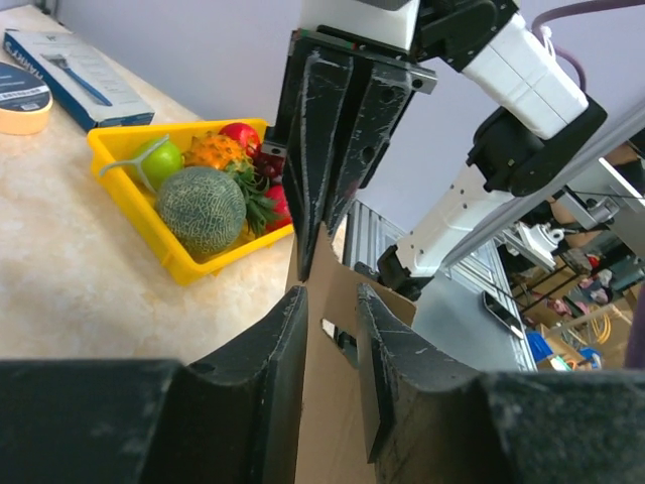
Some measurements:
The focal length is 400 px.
**Question:** For a robot that picked up the netted green melon, which way would it carry it to reach the paper box at (86, 86), left or right in the frame?
**Answer:** left

**Question:** The netted green melon narrower than 20 centimetres?
**Answer:** Yes.

**Question:** Which direction in the image, down or up, should the netted green melon be moved toward the paper box at (86, 86)?
**Answer:** up

